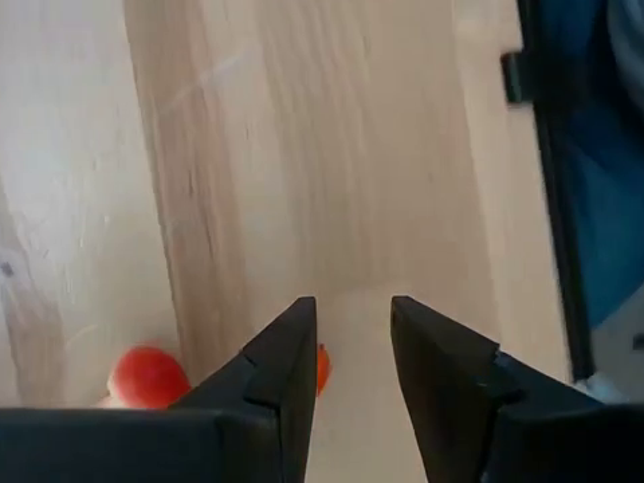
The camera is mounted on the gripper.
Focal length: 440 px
### how far between the spot at x=222, y=136 and the spot at x=421, y=254
A) 96 mm
B) 16 mm
C) 30 mm
D) 53 mm
A)

### does the spot at x=423, y=65 exceed 100 mm in distance from the camera
A) Yes
B) No
A)

### Please report the distance between the lens and the spot at x=222, y=136.
A) 152 mm
B) 332 mm
A)

### How far off is the spot at x=129, y=192 from whoever took this picture?
A) 139 mm
B) 212 mm
A)

### How far into the scene is the spot at x=529, y=102, counting from the camera?
A) 83 mm
B) 215 mm
C) 51 mm
D) 133 mm
B)

